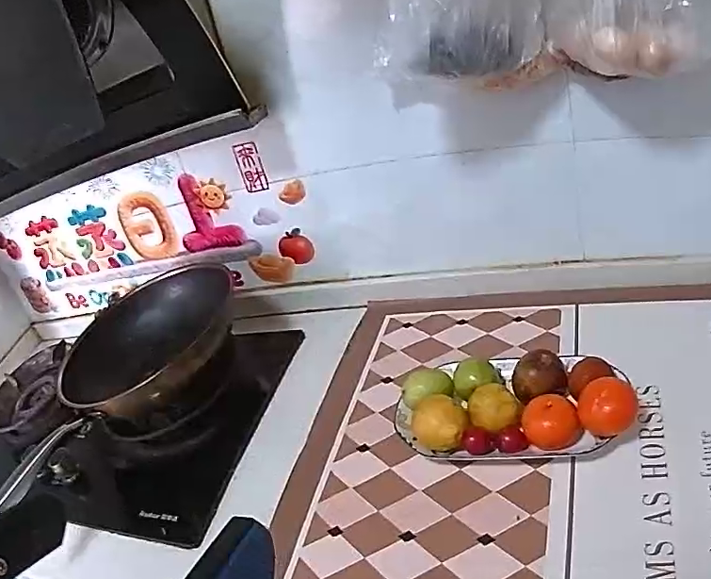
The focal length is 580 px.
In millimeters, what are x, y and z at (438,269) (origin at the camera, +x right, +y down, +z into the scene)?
(127, -31, 889)

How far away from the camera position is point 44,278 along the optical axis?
1185 mm

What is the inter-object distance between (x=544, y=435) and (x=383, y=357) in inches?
12.00

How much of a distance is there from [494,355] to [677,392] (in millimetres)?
247

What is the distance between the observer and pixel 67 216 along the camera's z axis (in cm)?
105.4

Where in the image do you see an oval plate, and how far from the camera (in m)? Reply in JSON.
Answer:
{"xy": [599, 445], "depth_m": 0.551}

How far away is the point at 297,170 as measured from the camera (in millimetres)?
859

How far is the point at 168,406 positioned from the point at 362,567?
347 millimetres

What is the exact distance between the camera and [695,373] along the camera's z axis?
61.1 centimetres

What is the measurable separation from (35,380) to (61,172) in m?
0.45

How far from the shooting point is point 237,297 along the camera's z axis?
1030 millimetres

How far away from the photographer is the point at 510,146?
73.8cm

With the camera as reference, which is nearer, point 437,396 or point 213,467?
point 437,396

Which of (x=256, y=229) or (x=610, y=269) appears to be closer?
(x=610, y=269)

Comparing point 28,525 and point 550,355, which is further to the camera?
point 550,355

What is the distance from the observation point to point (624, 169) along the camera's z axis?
0.70m

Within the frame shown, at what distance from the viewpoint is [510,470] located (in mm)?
587

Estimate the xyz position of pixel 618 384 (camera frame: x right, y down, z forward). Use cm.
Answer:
(26.6, 9.4, 54.2)
